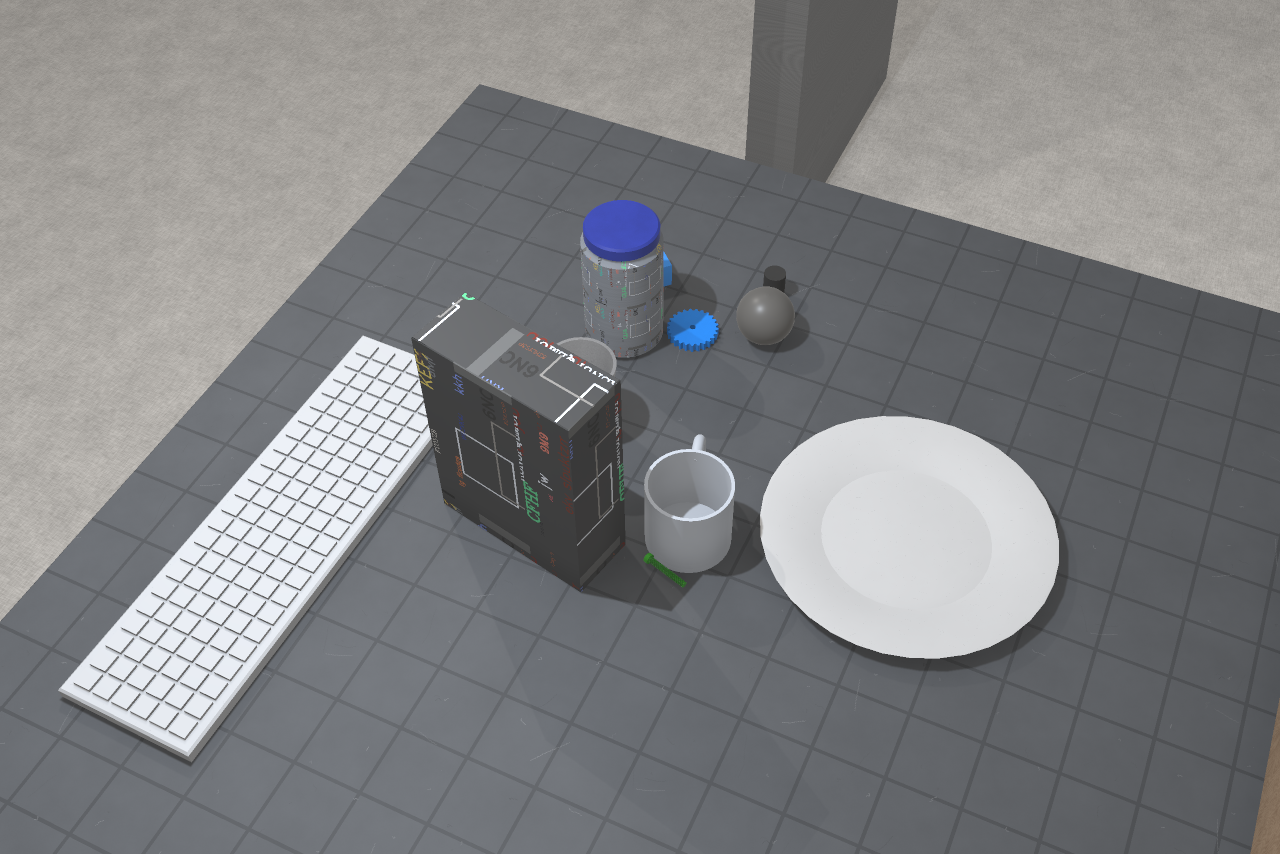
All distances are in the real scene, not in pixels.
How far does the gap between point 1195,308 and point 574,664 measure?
0.730 meters

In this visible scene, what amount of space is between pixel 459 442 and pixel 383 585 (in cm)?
14.8

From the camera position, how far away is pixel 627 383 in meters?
1.305

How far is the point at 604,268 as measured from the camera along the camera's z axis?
48.51 inches

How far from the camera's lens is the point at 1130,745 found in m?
1.058

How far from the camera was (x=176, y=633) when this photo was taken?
1111 millimetres

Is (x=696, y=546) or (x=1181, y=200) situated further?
(x=1181, y=200)

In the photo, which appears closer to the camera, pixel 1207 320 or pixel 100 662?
pixel 100 662

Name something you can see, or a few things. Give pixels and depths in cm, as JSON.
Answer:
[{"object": "ball", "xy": [765, 315], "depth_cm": 129.3}, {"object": "keyboard", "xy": [260, 556], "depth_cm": 115.9}]

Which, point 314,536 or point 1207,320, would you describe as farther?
point 1207,320

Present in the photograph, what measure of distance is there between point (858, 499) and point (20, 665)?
2.359ft

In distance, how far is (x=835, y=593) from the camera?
1.139 meters

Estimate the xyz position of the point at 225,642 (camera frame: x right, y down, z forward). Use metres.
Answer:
(-0.337, 0.175, 1.105)

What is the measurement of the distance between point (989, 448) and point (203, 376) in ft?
4.839

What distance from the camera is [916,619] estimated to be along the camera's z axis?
1124 millimetres

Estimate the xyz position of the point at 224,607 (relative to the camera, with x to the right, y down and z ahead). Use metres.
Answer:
(-0.344, 0.149, 1.127)

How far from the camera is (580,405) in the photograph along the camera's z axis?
3.290ft

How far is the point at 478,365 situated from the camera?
3.377ft
